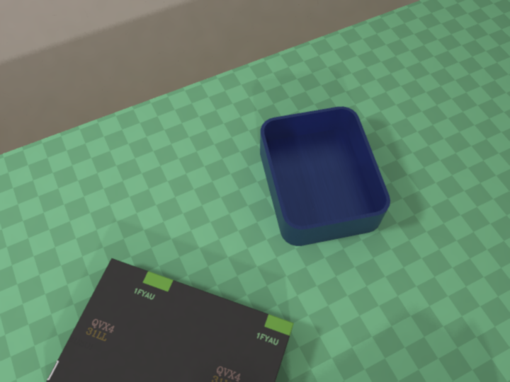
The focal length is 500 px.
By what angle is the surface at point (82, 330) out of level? 0 deg
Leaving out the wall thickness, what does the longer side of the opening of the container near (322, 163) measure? 4.3 inches
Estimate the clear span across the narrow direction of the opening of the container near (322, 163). 3.4 inches
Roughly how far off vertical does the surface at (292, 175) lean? 90 deg
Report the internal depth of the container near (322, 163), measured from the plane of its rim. 1.3 inches
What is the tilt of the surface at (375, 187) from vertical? 0 deg
